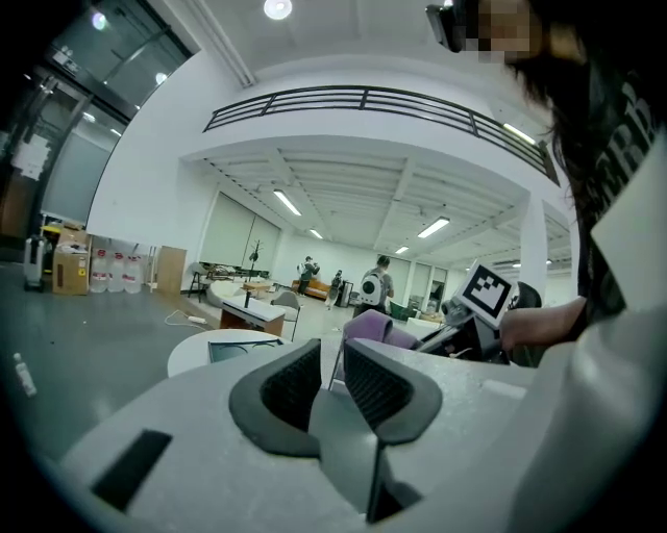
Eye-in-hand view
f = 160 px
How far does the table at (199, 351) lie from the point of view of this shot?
It's roughly 0.40 metres from the lens.
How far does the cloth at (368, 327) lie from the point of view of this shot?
It's roughly 0.19 metres from the lens.
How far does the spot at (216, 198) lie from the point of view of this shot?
It's roughly 3.12 metres from the lens.
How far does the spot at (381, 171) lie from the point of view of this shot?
It's roughly 2.10 metres from the lens.
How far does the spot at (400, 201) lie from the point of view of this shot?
It's roughly 2.49 metres from the lens.
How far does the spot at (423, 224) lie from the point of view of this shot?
It's roughly 3.42 metres from the lens.
